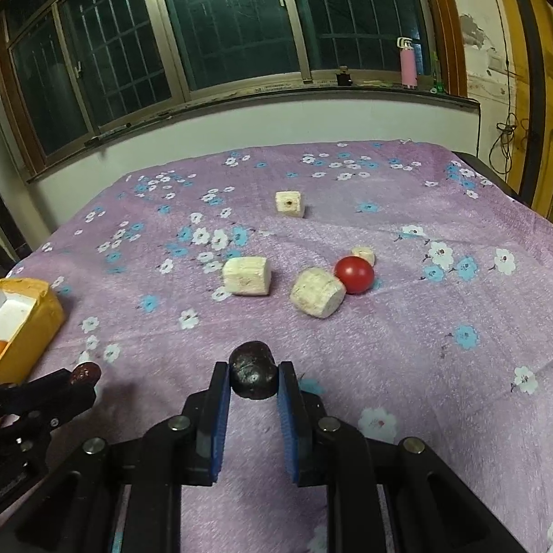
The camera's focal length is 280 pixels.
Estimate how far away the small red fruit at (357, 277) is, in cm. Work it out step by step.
True size ≈ 2.9 cm
Edges: (344, 257), (367, 290)
Size in the image = √((367 - 344)² + (290 - 257)²) = 40 px
Distance = focal length · true size / size in the image = 280 · 2.9 / 40 = 20.3 cm
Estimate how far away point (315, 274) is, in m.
0.186
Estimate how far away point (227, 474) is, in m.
0.129
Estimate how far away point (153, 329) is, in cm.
21.8
